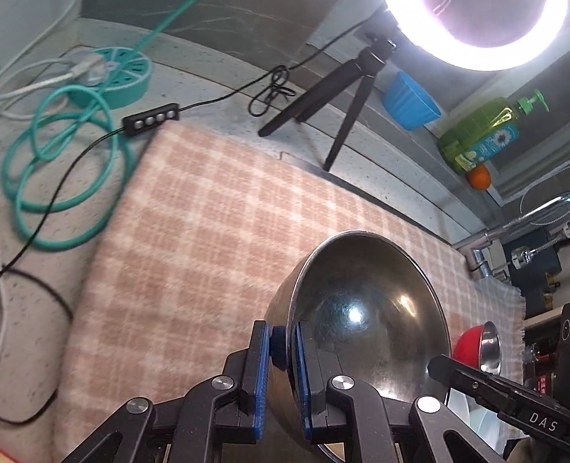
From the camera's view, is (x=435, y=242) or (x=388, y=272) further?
(x=435, y=242)

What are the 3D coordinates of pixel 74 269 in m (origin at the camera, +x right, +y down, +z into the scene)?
(-0.172, 0.026, 0.178)

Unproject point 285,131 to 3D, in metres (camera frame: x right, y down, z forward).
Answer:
(0.001, -0.150, 0.396)

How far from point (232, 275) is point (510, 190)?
0.900 metres

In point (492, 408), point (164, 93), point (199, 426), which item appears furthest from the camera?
point (164, 93)

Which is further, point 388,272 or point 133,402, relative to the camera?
point 388,272

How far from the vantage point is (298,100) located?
31.9 cm

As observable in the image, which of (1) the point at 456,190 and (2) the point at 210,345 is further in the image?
(1) the point at 456,190

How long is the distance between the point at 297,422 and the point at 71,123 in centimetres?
33.4

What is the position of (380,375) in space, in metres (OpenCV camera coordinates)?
(0.067, 0.098, 0.165)

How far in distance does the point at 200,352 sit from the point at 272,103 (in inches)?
14.50

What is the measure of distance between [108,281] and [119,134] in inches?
6.58

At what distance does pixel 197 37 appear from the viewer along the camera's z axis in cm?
31.5

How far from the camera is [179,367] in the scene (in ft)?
0.546

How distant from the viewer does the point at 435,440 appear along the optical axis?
1.85 inches

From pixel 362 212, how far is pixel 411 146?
0.222 meters

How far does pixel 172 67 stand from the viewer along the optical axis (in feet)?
1.125

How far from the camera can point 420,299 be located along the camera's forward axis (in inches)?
7.34

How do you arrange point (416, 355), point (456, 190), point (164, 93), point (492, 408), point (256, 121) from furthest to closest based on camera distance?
point (456, 190), point (256, 121), point (164, 93), point (416, 355), point (492, 408)

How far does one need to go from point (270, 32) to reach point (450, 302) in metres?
0.486

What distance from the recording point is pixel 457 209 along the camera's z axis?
0.582m

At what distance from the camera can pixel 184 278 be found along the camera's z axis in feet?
0.644

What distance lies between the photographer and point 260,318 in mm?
214
